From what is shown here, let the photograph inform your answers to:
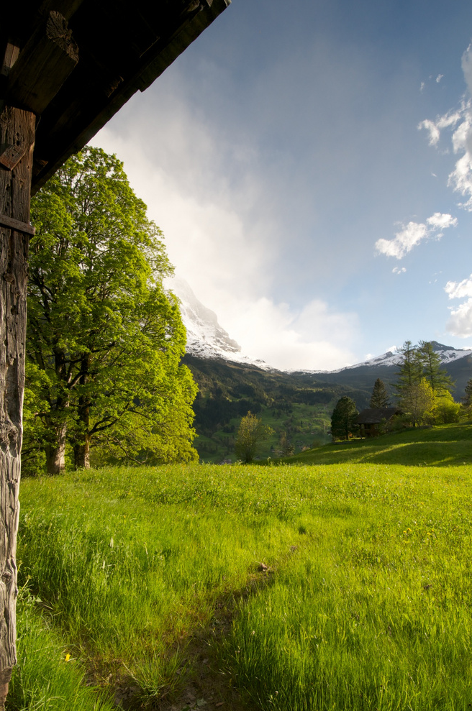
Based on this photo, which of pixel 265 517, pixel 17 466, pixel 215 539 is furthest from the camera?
pixel 265 517

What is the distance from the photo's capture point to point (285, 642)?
108 inches

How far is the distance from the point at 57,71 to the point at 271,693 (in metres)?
5.55

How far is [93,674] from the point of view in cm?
268

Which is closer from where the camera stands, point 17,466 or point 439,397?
point 17,466

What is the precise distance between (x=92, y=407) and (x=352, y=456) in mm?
32043

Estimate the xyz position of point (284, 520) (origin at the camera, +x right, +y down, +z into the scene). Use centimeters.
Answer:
(111, 381, 689)

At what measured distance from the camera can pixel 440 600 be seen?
11.7 feet

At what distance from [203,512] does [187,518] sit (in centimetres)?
74

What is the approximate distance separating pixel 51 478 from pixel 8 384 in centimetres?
1029

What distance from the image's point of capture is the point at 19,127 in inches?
114

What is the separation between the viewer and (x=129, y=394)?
1443 cm

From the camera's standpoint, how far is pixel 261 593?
361 cm

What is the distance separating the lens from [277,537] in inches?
227

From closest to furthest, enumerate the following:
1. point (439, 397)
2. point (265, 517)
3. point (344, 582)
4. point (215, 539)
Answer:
point (344, 582), point (215, 539), point (265, 517), point (439, 397)

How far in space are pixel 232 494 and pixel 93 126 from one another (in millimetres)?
8425

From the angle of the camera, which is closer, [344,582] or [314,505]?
[344,582]

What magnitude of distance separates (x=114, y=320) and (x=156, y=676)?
1204 cm

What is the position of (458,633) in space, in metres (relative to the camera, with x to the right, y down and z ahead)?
(2.19, 2.75, 2.94)

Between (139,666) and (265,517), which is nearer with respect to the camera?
(139,666)

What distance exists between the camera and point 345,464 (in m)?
24.8

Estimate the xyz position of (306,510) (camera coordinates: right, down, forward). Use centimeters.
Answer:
(180, 398, 764)

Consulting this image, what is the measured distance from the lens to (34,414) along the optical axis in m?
11.3
